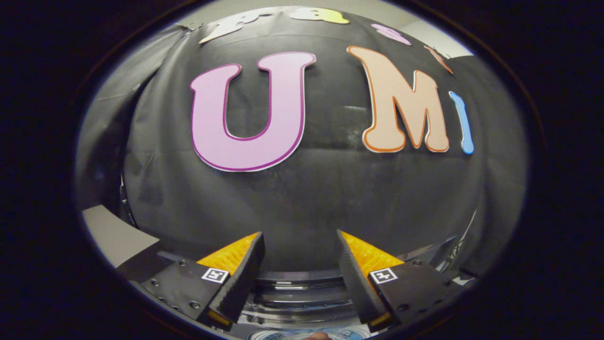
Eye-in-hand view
From the viewpoint of this photo, pixel 218,236 is 12 in away.
Checking pixel 332,72 against pixel 414,210, the one with less depth is pixel 332,72.
The distance between the lens and the black cloth wall located at 306,203 is 11 in.
Of pixel 296,238 and pixel 293,74, the lower depth value goes to pixel 293,74.
The segment joining the black cloth wall located at 306,203 and pixel 414,210 has a length of 10 in.
Measured from the camera, pixel 371,182 is 11 in away.
